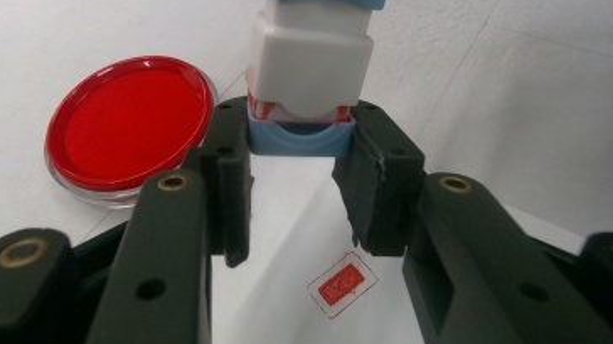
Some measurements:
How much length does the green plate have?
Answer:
not in view
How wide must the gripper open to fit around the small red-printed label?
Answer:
approx. 1.3 cm
